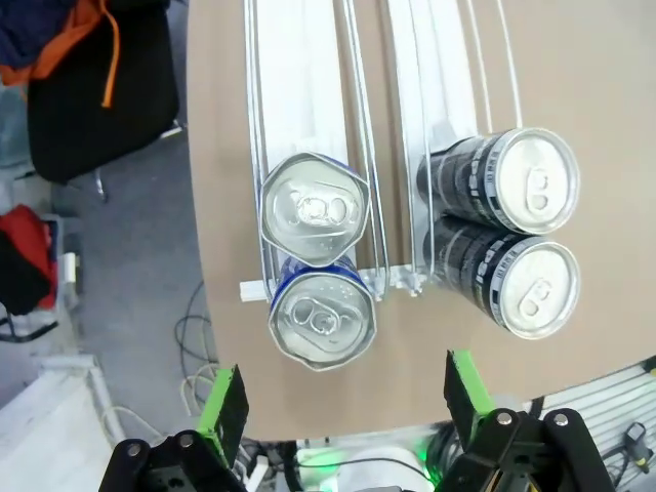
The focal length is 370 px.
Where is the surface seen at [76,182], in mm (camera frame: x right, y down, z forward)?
(-952, -261, 1165)

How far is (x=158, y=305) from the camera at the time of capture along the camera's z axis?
124.1 centimetres

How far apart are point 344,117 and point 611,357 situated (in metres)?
0.43

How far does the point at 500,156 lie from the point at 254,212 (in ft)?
0.67

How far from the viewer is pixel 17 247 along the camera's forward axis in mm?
926

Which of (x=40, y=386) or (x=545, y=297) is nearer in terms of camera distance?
(x=545, y=297)

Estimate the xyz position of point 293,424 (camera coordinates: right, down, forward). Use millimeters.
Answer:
(-36, 176, 352)

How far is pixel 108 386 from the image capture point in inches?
50.68

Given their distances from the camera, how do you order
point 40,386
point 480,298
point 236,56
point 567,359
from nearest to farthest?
point 480,298 → point 236,56 → point 567,359 → point 40,386

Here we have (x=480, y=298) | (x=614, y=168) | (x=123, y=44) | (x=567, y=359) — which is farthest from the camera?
(x=123, y=44)

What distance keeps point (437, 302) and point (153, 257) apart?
1.14 meters

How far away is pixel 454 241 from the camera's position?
247 mm

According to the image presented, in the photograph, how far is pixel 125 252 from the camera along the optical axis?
1209 mm

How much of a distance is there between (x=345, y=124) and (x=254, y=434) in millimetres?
314

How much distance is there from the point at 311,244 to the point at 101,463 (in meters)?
1.63

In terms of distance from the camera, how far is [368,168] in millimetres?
306

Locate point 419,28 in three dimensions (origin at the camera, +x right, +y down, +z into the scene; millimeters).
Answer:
(80, -197, 281)

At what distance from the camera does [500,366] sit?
0.35m

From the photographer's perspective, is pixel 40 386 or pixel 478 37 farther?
pixel 40 386

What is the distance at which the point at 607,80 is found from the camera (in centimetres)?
30.0

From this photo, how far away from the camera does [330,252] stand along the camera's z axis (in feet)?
0.57

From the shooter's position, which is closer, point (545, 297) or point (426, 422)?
point (545, 297)

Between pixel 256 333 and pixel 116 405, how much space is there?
1400 millimetres
